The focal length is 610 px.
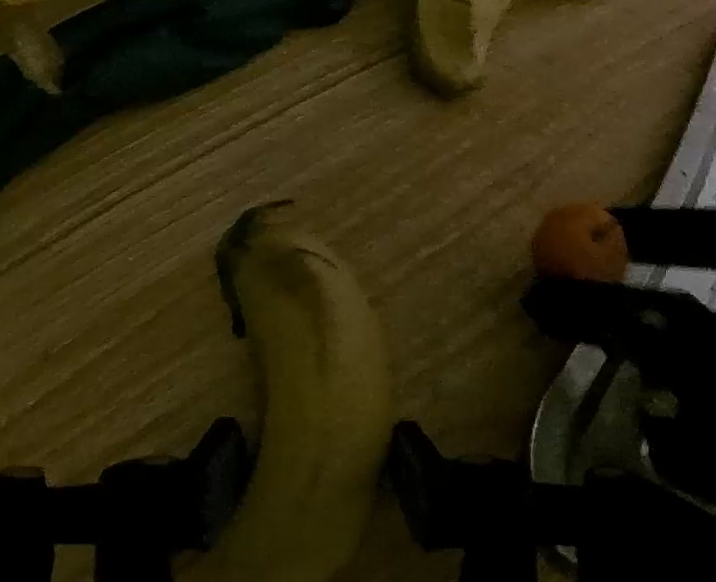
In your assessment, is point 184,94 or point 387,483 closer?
point 387,483

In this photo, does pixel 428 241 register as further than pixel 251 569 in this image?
Yes

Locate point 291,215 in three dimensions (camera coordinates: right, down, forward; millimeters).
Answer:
(-21, -24, 192)

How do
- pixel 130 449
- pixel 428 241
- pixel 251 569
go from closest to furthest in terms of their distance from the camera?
1. pixel 251 569
2. pixel 130 449
3. pixel 428 241

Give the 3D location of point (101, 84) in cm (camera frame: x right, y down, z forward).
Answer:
(-8.1, -6.6, 17.4)

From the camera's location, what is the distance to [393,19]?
8.95 inches

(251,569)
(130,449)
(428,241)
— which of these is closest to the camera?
(251,569)

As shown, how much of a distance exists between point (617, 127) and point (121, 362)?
204 millimetres

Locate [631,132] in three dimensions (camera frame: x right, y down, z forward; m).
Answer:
(0.112, -0.064, 0.226)

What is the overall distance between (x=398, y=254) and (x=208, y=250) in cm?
5.9

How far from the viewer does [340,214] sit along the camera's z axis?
19.5 centimetres

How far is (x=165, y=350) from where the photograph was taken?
0.172 m

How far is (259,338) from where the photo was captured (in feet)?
0.540

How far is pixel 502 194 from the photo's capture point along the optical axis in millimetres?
206

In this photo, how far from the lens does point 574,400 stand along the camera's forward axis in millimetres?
173

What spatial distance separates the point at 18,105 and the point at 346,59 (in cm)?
11.9

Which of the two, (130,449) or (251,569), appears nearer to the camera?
(251,569)

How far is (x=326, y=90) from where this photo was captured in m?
0.211

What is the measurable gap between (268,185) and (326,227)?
24 mm

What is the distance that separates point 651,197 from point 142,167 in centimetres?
18.8

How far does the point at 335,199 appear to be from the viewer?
19.6 centimetres

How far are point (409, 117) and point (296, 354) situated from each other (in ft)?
0.327

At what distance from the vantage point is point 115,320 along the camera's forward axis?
17.2 centimetres
